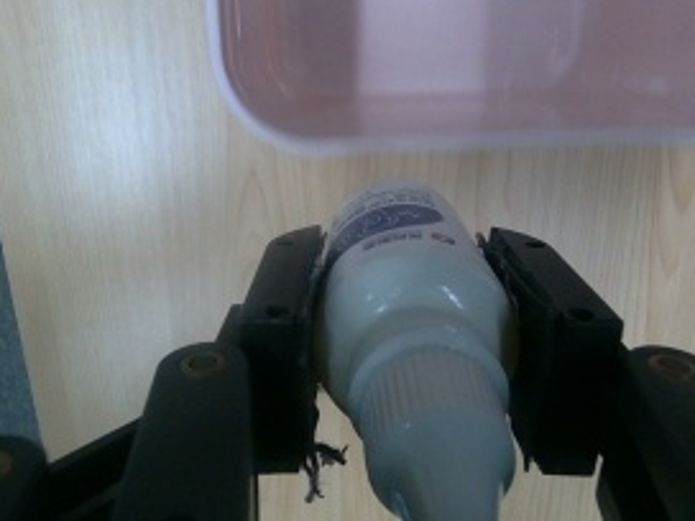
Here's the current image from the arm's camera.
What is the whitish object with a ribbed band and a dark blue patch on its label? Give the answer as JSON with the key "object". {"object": "bottle"}
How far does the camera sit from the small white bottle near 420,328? About 7.4 centimeters.
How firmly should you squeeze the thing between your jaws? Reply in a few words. Gently, just enough to hold it
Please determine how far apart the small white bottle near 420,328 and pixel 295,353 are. 1.8 centimeters or so.
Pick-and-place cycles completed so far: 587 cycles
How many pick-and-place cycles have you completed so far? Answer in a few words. 587 cycles
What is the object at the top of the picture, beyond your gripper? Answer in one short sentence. It is a pink plastic tray or bin with a pale rim.
